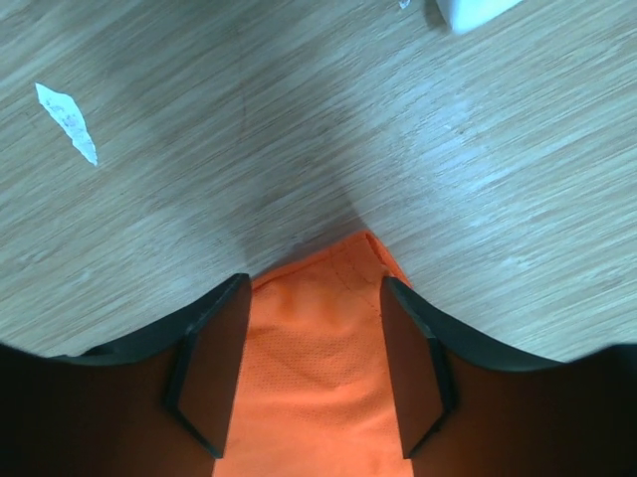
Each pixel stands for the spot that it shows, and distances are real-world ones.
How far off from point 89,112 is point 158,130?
0.077 ft

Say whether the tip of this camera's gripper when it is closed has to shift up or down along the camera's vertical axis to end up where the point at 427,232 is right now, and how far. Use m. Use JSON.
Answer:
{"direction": "up", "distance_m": 0.020}

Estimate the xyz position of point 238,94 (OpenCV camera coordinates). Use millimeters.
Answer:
(-28, -48, 131)

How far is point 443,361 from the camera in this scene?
76 millimetres

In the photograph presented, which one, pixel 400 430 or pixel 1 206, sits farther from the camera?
pixel 1 206

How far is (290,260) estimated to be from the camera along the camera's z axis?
159 mm

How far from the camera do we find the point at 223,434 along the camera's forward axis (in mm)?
113

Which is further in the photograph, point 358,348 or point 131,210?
point 358,348

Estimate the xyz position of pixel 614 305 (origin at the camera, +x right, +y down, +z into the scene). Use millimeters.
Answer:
(133, 31, 174)

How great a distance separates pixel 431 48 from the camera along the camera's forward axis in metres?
0.126

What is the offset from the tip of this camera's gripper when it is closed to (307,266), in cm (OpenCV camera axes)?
(-0.2, -0.6, 1.0)

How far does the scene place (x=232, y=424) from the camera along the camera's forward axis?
0.652 ft

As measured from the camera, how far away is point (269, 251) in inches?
6.16

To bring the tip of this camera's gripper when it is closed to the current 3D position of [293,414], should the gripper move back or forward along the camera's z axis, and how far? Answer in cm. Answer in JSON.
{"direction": "forward", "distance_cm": 4.7}

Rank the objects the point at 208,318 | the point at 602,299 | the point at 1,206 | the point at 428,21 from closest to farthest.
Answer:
the point at 208,318
the point at 428,21
the point at 1,206
the point at 602,299

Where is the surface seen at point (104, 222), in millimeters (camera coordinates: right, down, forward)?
(-83, -6, 149)

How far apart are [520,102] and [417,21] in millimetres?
46

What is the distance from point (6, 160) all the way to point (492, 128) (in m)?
0.174

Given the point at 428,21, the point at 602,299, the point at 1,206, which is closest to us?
the point at 428,21

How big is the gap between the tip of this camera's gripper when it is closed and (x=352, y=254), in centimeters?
2.1

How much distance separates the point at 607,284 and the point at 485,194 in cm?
7.6

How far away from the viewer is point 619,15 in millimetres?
124

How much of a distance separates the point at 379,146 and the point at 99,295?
130mm

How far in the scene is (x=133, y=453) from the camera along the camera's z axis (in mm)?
65

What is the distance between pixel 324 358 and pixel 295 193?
8.0 cm

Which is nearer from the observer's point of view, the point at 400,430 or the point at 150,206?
the point at 400,430

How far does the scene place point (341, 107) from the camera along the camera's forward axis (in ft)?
0.438
